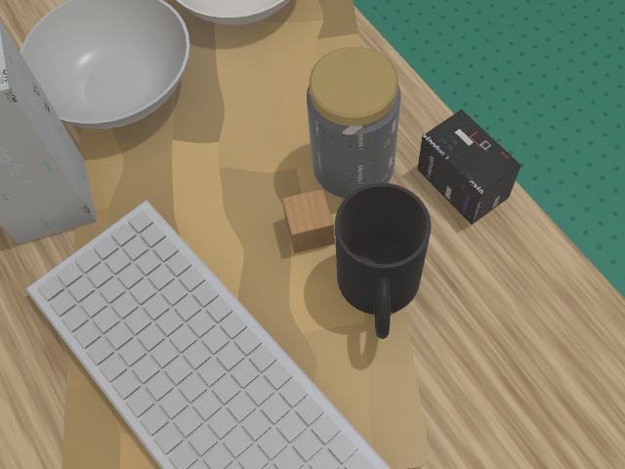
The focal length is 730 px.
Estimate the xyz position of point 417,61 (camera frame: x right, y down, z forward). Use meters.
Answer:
(0.228, -0.377, 1.593)

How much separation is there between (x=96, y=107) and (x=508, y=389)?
0.47m

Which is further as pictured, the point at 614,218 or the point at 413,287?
the point at 614,218

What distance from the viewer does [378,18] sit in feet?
5.43

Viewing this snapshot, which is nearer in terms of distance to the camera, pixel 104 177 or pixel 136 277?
pixel 136 277

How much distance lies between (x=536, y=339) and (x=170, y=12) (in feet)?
1.51

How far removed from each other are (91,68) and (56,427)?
0.36 meters

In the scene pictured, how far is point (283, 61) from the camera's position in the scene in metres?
0.75

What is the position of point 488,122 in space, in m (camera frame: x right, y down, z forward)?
(0.364, -0.231, 1.511)

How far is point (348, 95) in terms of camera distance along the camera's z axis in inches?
22.33

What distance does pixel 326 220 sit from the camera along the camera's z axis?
62.1cm

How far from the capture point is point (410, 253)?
2.085ft

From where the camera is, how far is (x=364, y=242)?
646mm

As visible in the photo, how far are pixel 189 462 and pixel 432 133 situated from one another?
33.6 centimetres

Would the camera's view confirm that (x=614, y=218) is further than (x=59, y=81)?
Yes

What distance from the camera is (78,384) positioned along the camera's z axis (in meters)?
0.60

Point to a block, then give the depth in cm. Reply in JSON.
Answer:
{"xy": [309, 221], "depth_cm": 62.1}

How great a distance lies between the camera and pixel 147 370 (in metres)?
0.59

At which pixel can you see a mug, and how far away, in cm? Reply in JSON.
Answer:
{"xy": [381, 238], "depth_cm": 64.5}
